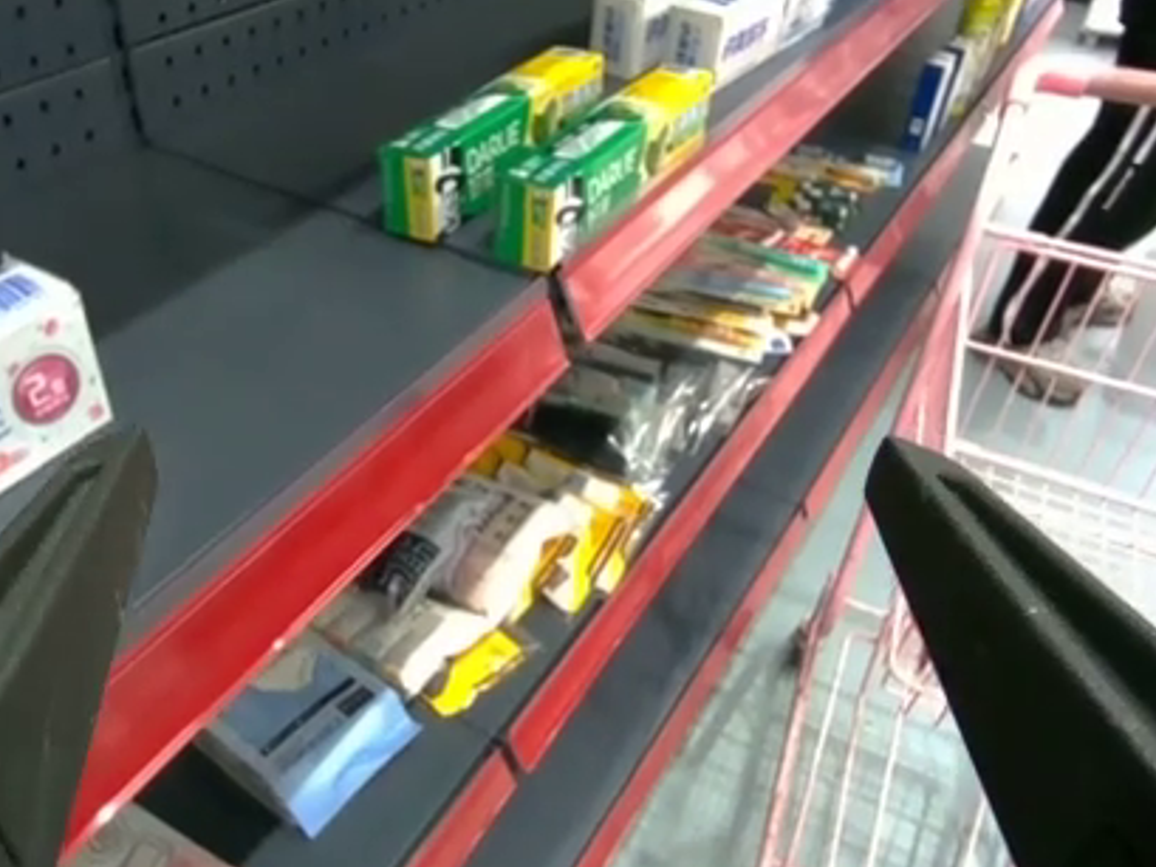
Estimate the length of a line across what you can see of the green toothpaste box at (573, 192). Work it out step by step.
Physical size ≈ 5.0 cm
Opposite edges: (539, 150), (601, 227)
Size in the image = sqrt((601 - 539)^2 + (227 - 150)^2) = 99 px
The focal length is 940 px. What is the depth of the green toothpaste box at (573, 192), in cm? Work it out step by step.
Distance from the camera = focal length * physical size / size in the image = 940 * 5.0 / 99 = 47.5 cm
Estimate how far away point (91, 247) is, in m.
0.494
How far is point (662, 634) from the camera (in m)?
1.281
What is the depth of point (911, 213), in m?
1.364
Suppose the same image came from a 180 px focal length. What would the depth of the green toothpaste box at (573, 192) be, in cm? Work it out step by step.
Distance from the camera = focal length * physical size / size in the image = 180 * 5.0 / 99 = 9.1 cm
